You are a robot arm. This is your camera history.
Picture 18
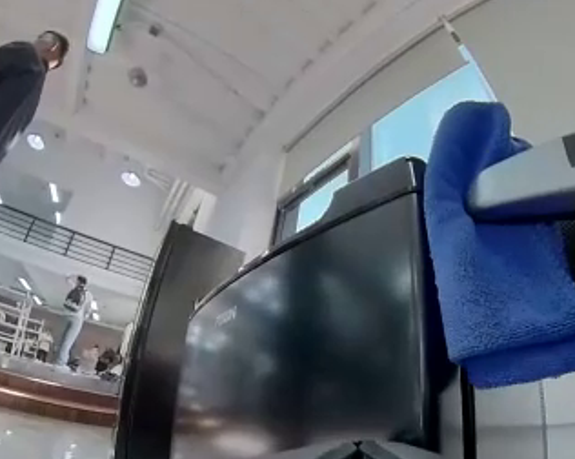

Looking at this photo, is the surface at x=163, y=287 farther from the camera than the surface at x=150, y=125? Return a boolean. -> False
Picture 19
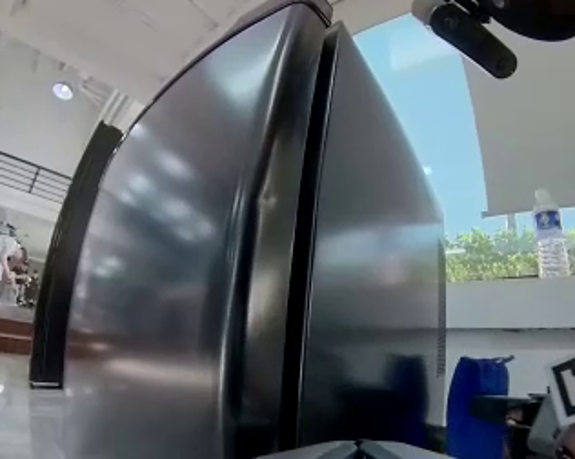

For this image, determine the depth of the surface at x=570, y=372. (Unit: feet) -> 0.4
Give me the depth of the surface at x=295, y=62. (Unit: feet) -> 0.5
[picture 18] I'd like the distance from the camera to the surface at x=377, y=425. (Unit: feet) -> 0.3
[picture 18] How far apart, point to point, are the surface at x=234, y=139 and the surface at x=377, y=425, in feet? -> 11.5
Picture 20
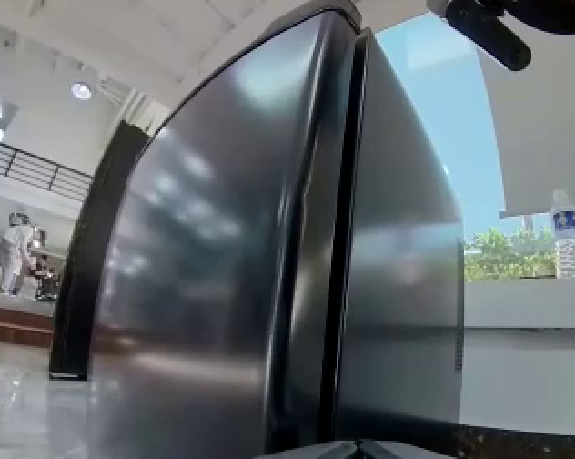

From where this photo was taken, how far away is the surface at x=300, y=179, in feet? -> 0.4
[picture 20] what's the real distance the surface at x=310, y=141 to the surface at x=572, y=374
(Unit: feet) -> 2.2
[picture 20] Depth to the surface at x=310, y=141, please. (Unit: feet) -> 0.5
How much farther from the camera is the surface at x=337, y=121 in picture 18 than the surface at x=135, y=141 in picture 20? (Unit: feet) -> 3.2
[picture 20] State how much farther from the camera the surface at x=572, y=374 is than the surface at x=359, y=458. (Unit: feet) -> 0.8
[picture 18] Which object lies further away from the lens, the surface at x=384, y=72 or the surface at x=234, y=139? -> surface at x=234, y=139
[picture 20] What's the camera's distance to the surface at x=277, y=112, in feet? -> 0.5
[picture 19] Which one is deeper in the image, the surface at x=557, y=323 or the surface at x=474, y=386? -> surface at x=557, y=323
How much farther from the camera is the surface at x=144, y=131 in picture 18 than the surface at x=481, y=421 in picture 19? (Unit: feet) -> 10.2
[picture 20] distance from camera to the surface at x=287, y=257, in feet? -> 0.4
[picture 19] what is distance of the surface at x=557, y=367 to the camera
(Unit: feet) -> 0.5
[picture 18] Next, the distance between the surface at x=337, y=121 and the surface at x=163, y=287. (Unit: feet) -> 5.9
